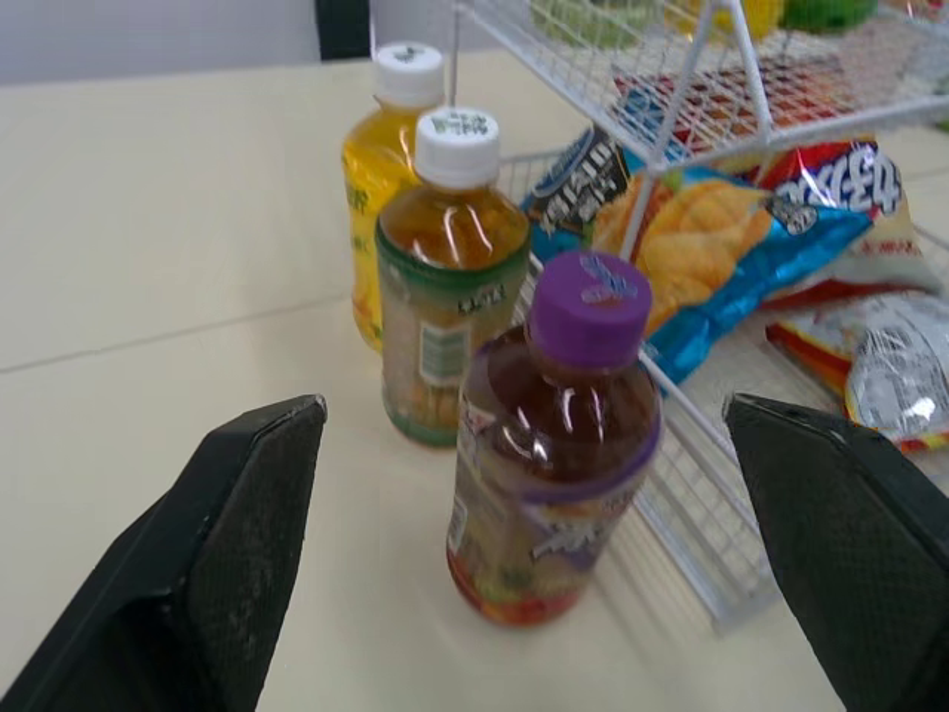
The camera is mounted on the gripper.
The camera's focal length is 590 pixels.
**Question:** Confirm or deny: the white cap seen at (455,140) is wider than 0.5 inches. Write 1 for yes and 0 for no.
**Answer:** 1

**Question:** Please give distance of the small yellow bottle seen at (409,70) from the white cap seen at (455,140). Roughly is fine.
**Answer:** 6 centimeters

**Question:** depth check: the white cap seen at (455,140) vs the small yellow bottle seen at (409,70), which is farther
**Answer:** the small yellow bottle

